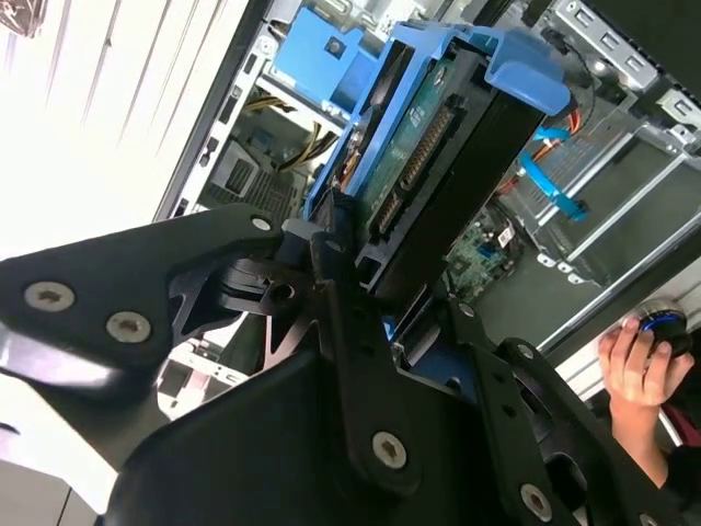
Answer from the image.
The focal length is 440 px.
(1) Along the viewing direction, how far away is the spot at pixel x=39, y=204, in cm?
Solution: ~51.2 cm.
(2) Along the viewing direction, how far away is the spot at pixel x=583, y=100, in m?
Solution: ~0.360 m.
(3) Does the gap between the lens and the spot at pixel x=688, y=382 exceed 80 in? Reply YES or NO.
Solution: NO.
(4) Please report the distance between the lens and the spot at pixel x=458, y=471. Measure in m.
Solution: ~0.073 m.
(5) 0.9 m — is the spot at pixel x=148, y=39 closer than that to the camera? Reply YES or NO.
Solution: YES.
